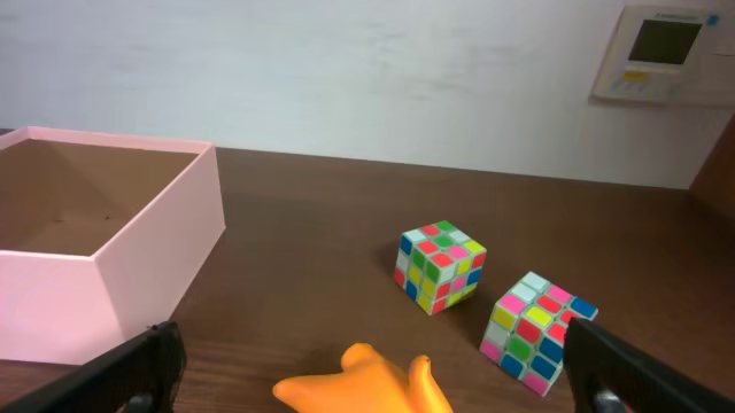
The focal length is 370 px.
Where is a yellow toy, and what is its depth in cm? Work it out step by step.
Position in the image: (368, 392)
Opposite edges: (288, 378), (433, 378)
Size in the image = 433 - 288 = 145 px
Actual size ~ 7.9 cm
Distance = focal length * actual size / size in the image = 370 * 7.9 / 145 = 20.2 cm
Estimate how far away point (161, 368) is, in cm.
8.5
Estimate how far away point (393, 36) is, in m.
0.529
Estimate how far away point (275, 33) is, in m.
0.531
